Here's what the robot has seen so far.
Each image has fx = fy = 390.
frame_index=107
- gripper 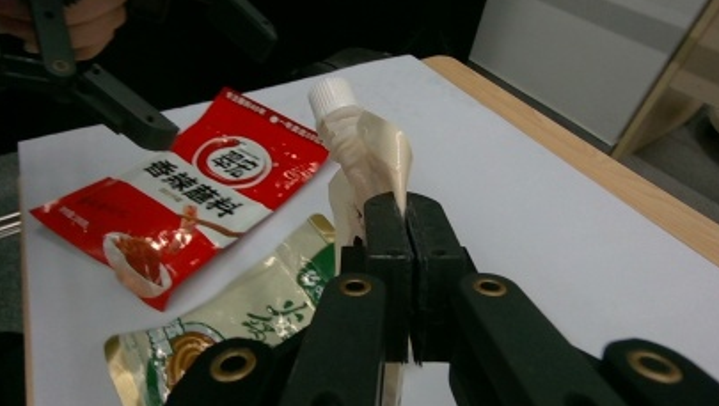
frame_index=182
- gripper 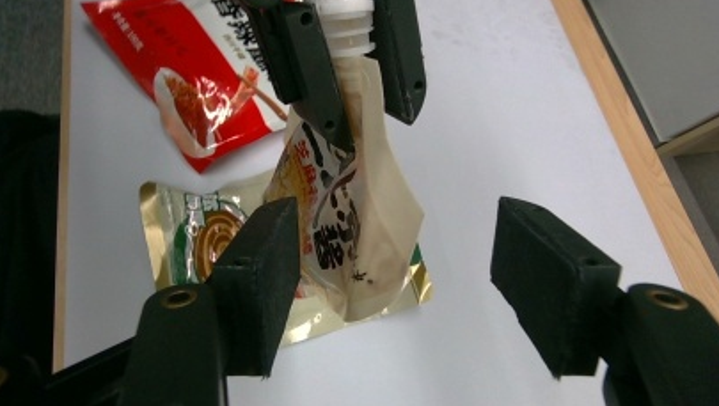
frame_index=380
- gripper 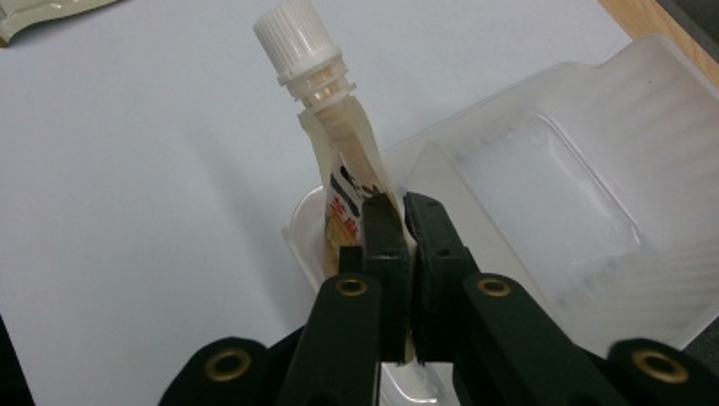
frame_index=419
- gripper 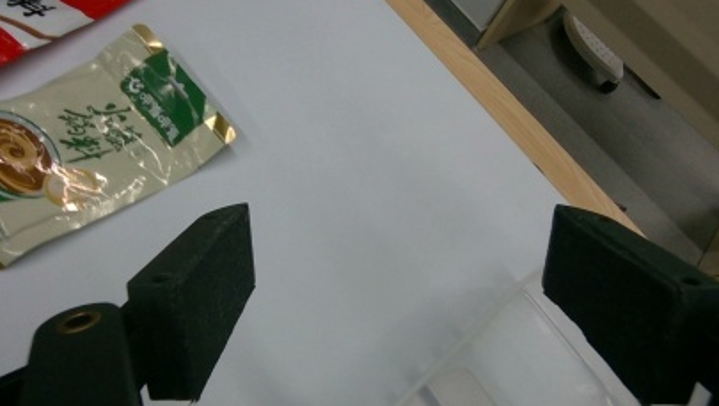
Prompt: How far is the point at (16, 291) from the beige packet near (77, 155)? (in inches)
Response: 3.8 in

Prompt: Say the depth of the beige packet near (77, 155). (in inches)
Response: 10.7 in

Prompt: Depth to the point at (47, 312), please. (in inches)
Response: 9.3 in

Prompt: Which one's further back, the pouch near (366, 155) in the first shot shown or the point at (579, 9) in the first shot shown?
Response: the point at (579, 9) in the first shot shown

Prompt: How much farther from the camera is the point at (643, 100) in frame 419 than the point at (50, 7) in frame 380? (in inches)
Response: 56.5 in

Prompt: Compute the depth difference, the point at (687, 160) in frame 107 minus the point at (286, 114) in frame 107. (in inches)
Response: 37.6 in

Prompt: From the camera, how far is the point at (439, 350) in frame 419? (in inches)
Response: 11.7 in

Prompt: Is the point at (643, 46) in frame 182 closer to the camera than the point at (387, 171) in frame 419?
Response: no

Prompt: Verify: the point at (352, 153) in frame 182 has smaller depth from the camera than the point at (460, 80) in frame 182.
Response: yes

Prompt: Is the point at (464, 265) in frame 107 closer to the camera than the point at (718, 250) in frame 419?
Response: yes

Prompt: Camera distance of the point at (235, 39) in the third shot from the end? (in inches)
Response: 12.2 in

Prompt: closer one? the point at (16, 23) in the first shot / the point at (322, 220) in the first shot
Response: the point at (16, 23) in the first shot

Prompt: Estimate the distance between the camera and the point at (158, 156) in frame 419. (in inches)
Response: 11.7 in

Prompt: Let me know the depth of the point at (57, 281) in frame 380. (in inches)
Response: 8.7 in

